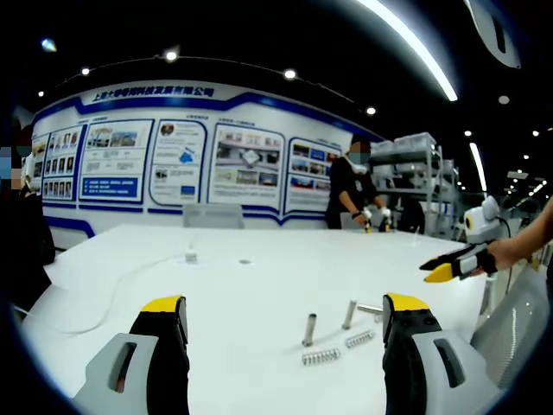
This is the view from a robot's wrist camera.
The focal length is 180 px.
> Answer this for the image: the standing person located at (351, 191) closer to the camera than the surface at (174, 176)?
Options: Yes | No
Yes
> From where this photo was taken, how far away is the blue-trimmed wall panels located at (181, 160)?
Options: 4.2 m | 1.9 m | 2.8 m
1.9 m
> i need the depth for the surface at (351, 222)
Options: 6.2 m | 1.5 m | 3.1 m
1.5 m
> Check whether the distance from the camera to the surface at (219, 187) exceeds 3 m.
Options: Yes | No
No
